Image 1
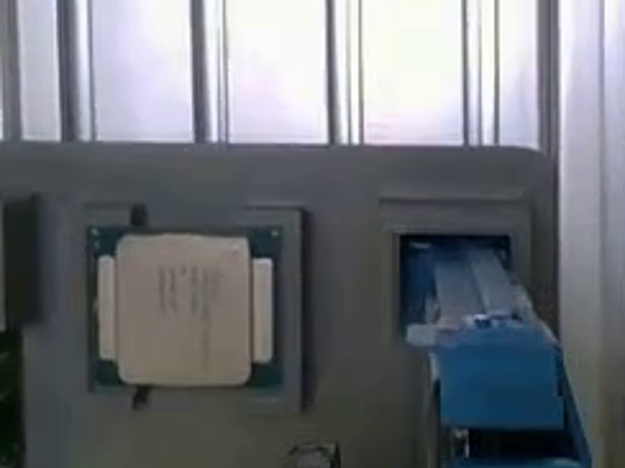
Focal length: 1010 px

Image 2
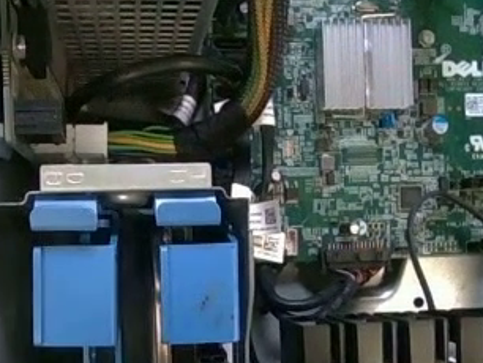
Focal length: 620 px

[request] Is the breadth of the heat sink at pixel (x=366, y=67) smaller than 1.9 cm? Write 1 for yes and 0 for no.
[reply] 0
